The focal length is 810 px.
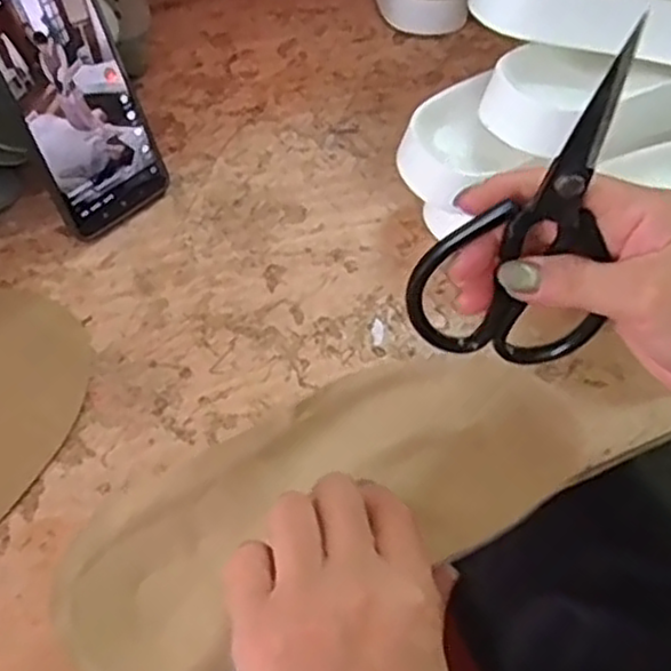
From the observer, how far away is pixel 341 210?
53.4 cm

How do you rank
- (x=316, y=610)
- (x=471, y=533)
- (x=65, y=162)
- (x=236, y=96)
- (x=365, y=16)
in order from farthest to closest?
(x=365, y=16), (x=236, y=96), (x=65, y=162), (x=471, y=533), (x=316, y=610)

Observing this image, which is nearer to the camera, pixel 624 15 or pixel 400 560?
pixel 400 560

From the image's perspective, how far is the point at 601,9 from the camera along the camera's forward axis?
1.566ft

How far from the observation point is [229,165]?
556mm

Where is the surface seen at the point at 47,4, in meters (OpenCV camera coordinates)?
(-0.166, -0.191, 0.441)

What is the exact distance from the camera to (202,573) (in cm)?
35.8

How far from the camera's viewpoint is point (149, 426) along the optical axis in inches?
16.97

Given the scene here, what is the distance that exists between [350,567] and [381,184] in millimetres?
305

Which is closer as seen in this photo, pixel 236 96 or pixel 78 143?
pixel 78 143

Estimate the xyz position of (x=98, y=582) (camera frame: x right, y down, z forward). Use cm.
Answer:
(-10.1, 10.4, 34.8)

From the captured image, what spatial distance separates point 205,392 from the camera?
44.5cm

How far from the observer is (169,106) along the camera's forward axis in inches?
23.43

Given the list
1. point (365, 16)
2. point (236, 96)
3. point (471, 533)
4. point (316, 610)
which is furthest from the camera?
point (365, 16)

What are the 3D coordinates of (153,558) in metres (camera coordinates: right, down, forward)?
(-0.080, 0.096, 0.357)

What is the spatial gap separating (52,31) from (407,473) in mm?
318

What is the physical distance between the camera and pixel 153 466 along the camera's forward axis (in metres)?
0.416

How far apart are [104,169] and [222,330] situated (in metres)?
0.132

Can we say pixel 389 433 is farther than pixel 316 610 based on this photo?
Yes

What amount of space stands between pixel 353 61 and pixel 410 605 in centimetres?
46.3

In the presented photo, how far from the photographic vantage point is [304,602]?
0.998 ft

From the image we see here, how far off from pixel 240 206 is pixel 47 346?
0.157 metres

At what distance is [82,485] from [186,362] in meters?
0.088
